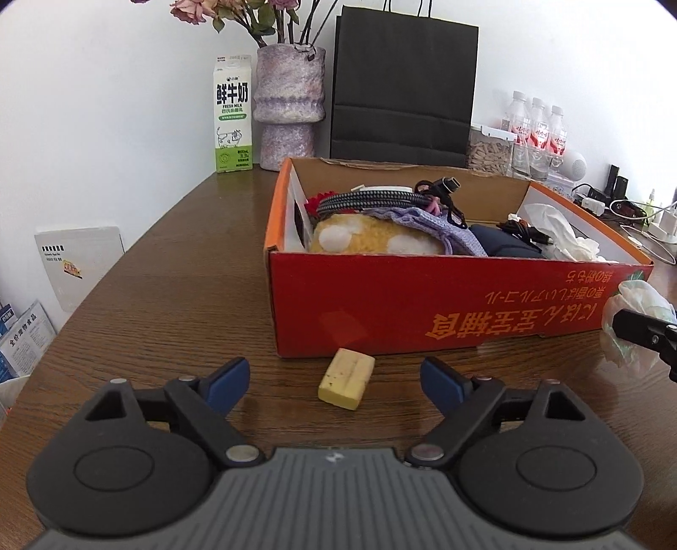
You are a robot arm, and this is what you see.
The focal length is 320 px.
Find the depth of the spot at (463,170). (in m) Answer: 0.350 metres
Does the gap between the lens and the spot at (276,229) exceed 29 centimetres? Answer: Nope
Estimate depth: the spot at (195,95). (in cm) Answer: 55.1 centimetres
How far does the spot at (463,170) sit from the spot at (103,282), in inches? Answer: 16.3 inches
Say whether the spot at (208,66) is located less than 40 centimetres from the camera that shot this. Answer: Nope
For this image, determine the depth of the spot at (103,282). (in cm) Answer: 23.8 centimetres
